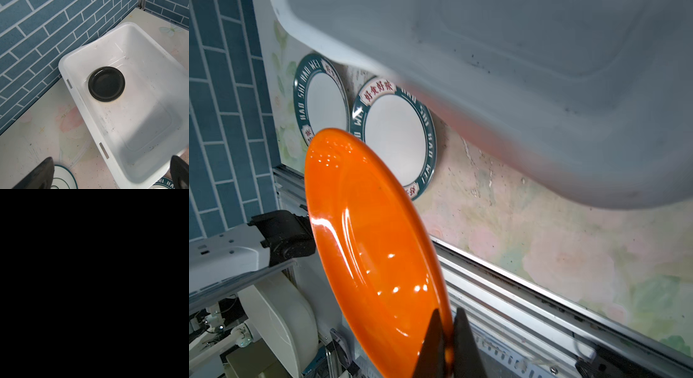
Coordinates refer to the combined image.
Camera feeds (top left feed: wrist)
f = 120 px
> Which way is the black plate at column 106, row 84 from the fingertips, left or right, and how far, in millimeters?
12 mm to the left
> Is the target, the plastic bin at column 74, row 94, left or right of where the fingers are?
Left
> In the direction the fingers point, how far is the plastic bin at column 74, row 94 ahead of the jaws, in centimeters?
25.0 cm
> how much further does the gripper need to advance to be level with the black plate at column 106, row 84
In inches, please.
15.5 in
